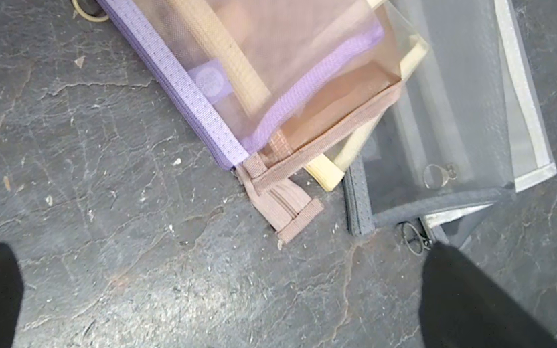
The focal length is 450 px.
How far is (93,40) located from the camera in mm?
221

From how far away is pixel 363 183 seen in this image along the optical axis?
33.1 centimetres

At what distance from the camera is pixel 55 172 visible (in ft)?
0.713

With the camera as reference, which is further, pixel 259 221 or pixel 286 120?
pixel 259 221

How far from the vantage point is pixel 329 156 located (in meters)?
0.319

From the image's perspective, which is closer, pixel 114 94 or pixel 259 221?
pixel 114 94

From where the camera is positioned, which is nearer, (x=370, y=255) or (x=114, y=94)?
(x=114, y=94)

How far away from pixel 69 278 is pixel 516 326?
0.206m

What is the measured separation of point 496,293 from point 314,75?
175 millimetres

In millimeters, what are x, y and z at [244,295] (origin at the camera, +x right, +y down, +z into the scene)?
(-23, 67, 291)

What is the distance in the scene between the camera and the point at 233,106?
0.785 ft

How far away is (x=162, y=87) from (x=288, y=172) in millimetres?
86

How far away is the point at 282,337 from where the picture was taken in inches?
12.23

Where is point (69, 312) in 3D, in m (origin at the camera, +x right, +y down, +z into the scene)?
(-0.106, 0.065, 0.229)

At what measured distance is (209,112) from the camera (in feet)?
0.763

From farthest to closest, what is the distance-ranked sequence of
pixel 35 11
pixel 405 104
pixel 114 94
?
1. pixel 405 104
2. pixel 114 94
3. pixel 35 11

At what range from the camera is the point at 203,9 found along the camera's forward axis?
21.9cm

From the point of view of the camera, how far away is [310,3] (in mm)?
235

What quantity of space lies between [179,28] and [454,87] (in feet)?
0.692

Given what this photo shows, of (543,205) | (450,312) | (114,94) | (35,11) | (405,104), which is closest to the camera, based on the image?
(450,312)

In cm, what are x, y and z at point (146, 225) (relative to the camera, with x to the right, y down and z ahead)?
(-7.4, 2.6, 24.9)

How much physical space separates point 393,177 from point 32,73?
251 millimetres

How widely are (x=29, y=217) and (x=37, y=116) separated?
1.85 inches
